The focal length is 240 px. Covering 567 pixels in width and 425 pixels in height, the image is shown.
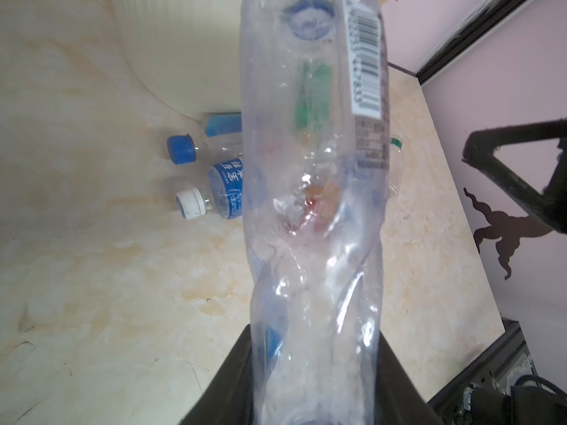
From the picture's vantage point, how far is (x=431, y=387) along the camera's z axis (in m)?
0.397

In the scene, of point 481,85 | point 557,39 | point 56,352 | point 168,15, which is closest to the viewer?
point 168,15

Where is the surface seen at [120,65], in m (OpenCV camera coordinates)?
(-0.202, -0.173, 0.313)

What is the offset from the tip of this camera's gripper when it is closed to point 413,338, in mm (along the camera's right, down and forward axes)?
(223, 162, 311)

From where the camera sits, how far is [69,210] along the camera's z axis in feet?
0.845

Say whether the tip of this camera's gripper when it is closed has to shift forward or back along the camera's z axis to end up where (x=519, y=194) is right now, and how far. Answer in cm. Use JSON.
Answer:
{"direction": "forward", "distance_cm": 3.3}

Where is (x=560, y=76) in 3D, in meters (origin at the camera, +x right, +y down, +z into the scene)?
(0.633, -0.290, 0.464)

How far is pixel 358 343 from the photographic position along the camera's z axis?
0.220ft

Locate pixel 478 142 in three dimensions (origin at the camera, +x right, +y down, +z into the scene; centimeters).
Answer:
(11.5, -3.9, 12.7)

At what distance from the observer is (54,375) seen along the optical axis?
0.226 m

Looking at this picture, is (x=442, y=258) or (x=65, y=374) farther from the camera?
(x=442, y=258)

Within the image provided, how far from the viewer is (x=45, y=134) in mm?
264

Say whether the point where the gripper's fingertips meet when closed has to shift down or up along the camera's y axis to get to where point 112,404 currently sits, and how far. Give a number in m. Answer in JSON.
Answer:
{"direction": "down", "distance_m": 0.112}

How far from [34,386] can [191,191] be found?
7.45 inches

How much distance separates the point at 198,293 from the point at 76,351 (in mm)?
104

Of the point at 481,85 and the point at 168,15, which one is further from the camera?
the point at 481,85

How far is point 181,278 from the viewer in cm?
28.2

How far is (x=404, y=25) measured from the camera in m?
0.584

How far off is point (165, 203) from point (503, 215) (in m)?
0.788

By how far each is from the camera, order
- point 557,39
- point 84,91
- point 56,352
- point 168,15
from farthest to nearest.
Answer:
point 557,39
point 84,91
point 56,352
point 168,15

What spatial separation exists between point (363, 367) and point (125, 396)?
26.6cm

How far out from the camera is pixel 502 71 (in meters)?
0.556

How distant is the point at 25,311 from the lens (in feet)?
0.750

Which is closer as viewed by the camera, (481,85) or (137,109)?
(137,109)

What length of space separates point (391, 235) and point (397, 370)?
1.401 feet

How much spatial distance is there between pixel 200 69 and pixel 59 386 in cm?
29.3

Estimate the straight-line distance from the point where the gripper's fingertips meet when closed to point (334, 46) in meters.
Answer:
0.096
